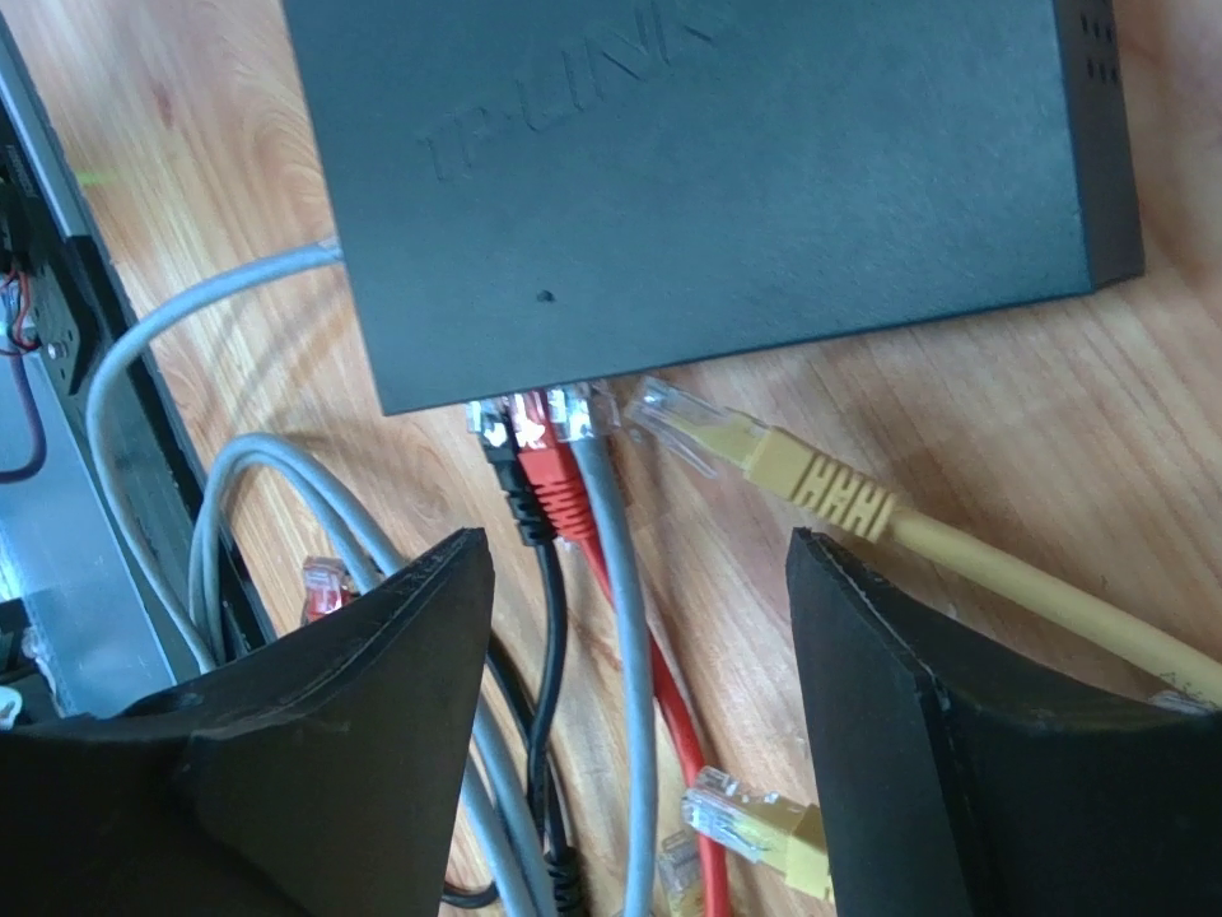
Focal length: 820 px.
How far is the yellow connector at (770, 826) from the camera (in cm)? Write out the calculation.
True size: about 1.3 cm
Opposite edges: (750, 860), (787, 798)
Size in the image = sqrt((787 - 750)^2 + (860 - 798)^2) = 72 px
Distance = focal length * true size / size in the image = 820 * 1.3 / 72 = 14.8 cm
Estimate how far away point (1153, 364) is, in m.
0.110
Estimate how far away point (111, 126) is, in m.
0.346
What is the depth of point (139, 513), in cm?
43.3
